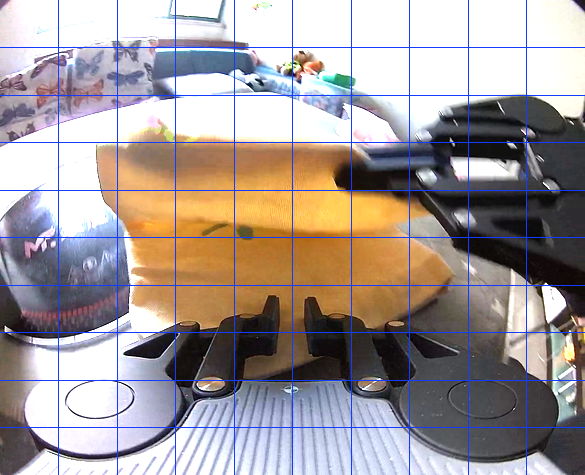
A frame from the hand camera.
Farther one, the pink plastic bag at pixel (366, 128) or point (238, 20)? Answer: point (238, 20)
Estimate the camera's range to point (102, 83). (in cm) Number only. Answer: 111.6
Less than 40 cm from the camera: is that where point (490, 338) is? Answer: Yep.
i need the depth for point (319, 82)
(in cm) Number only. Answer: 163.3
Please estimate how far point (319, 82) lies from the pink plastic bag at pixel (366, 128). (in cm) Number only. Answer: 149.4
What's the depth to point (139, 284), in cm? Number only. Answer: 14.4
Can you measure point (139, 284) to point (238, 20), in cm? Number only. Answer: 289.4
